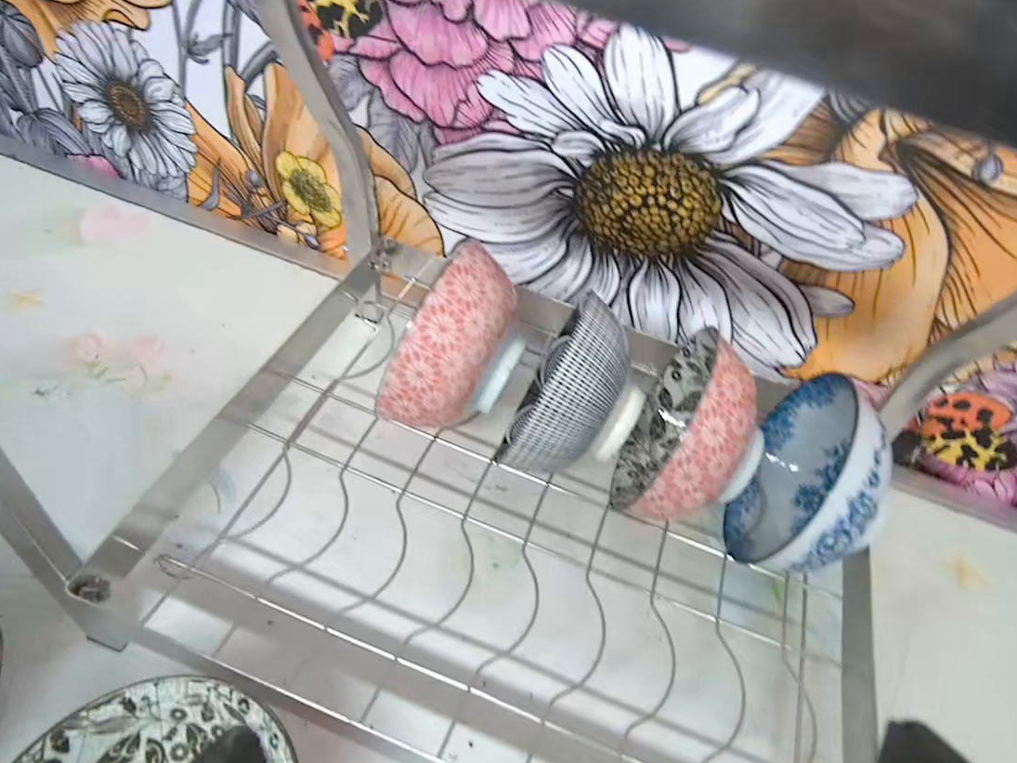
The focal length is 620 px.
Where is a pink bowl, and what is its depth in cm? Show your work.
Pixel: (463, 321)
Edge pixels: (411, 423), (494, 261)
Size in the image = sqrt((494 - 411)^2 + (423 - 261)^2) = 182 px
Physical size ≈ 9.9 cm
Depth = focal length * physical size / size in the image = 620 * 9.9 / 182 = 33.7 cm
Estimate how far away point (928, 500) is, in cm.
48.6
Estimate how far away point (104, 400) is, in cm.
41.4
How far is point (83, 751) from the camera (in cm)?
25.6
